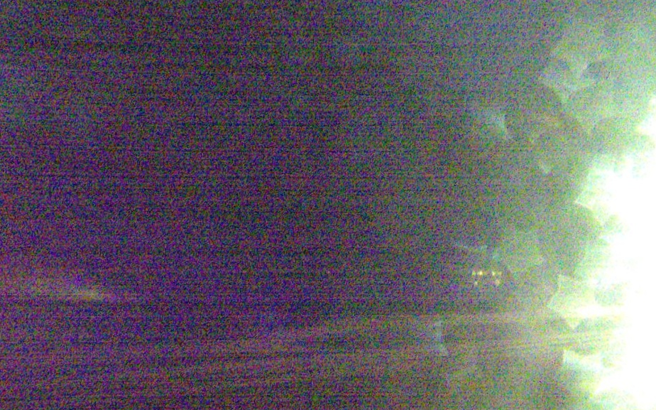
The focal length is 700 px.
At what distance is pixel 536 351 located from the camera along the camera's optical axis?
11.2 meters

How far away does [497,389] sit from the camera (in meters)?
9.83

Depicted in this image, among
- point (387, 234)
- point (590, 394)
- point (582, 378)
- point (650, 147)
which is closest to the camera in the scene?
point (590, 394)

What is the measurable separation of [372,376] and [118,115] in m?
5.82

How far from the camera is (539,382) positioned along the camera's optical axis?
10413 millimetres

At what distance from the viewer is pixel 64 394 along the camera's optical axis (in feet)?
20.7

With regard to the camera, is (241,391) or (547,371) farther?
(547,371)

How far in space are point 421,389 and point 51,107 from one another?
268 inches

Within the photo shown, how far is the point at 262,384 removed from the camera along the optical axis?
8.37 m

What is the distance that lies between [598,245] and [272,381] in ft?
74.9

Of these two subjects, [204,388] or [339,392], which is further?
[339,392]

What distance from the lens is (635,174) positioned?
145 feet

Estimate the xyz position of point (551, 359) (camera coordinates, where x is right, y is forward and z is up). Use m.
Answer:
(3.77, 11.55, -2.49)

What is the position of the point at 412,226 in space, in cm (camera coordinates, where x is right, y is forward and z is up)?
(299, 2451, -74)

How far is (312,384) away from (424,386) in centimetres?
153

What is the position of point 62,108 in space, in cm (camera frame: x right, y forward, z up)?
(-394, 1084, 136)

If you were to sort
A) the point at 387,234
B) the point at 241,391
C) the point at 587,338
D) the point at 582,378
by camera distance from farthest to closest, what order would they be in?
the point at 387,234 > the point at 587,338 > the point at 582,378 > the point at 241,391

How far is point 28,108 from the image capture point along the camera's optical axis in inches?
464

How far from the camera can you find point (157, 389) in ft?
23.2

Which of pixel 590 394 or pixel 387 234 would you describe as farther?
pixel 387 234

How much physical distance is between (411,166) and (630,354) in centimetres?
1104

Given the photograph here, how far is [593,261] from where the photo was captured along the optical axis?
91.2ft

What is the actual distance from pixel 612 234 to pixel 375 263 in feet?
31.5
